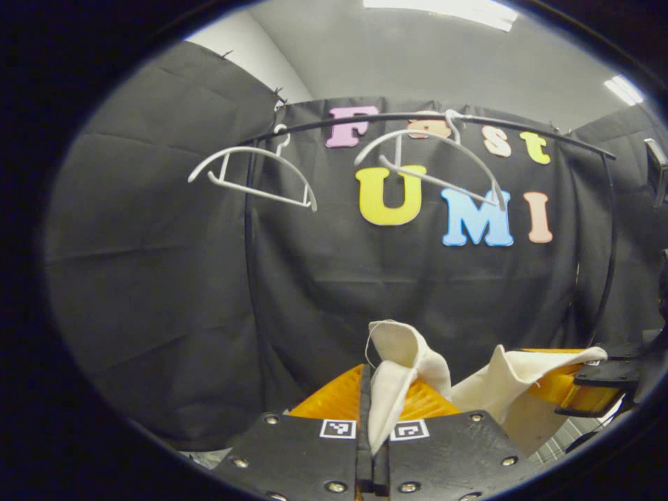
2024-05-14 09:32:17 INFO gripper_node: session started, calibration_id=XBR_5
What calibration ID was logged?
The logged calibration ID is XBR_5.
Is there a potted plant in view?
No, there isn't.
Checking: how far is the black rail @ [520, 128] from my camera right now?
27.1 centimeters
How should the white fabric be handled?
Grip it gently but firmly by an edge so that it doesn't slip or tear.
Is the spot at pixel [293, 244] less than 200 centimeters from the camera?
yes
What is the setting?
It's an indoor space enclosed by black cloth, with lights on the ceiling.
